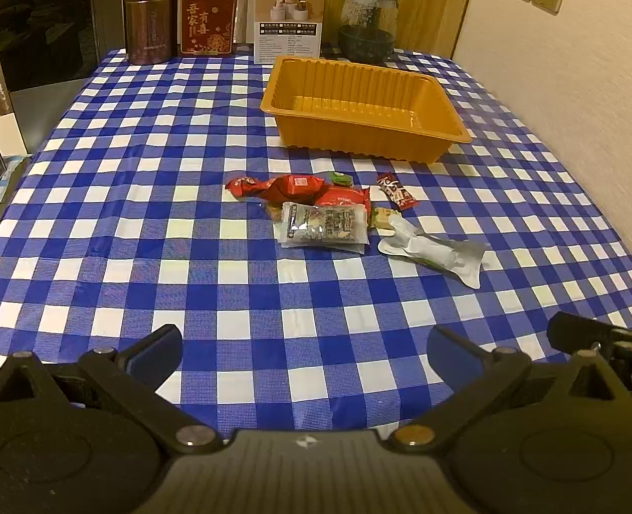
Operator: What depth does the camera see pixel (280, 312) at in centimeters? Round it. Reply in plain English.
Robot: Roughly 31 cm.
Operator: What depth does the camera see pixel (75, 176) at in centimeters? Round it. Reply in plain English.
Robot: Roughly 38 cm.
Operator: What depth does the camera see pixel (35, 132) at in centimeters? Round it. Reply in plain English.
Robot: Roughly 82 cm.
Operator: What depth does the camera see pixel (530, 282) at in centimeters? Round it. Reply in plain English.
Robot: Roughly 37 cm.
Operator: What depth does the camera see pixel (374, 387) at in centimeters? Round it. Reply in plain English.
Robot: Roughly 28 cm.
